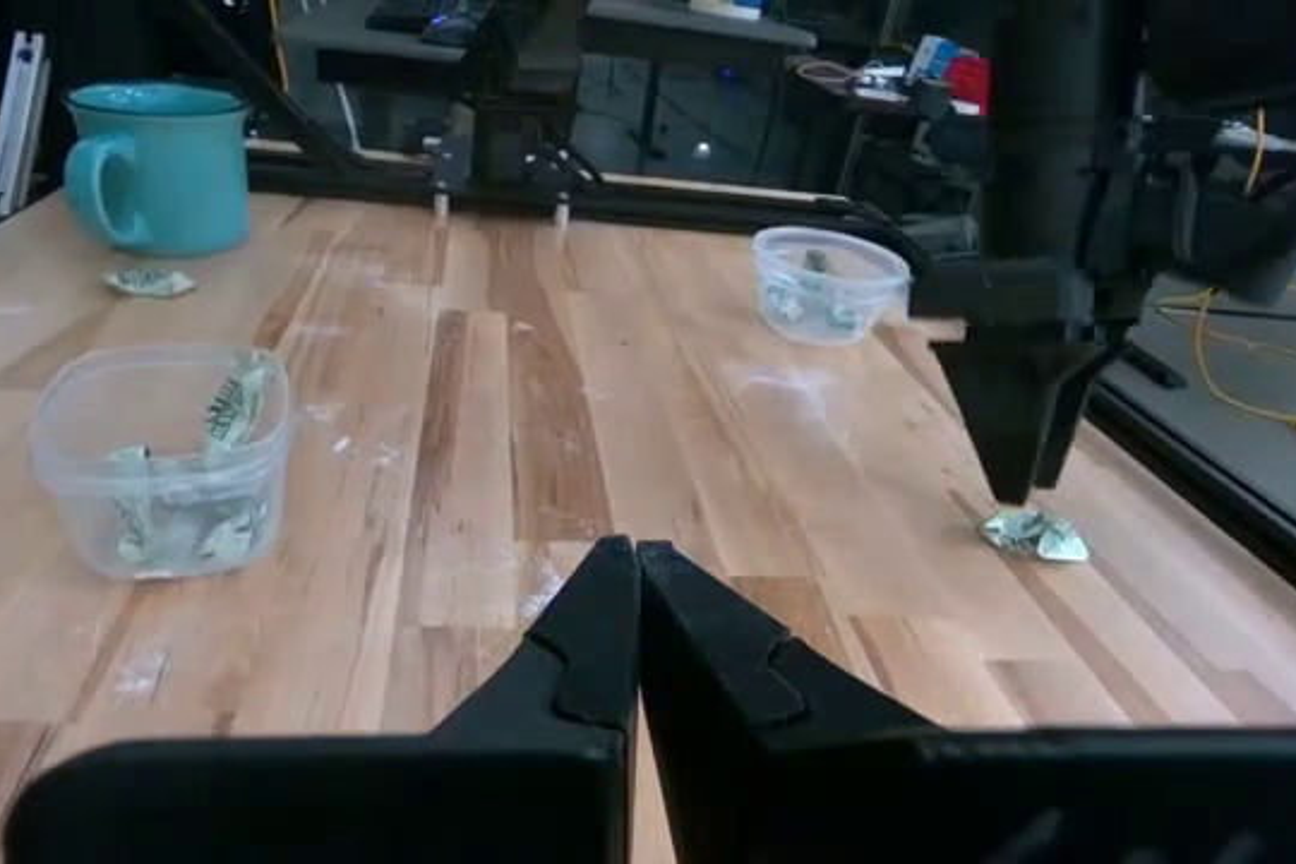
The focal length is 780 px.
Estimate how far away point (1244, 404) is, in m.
2.712
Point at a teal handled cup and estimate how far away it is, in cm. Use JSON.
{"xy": [159, 157], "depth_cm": 49.4}
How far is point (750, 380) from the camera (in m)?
0.477
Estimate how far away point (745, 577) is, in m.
0.322
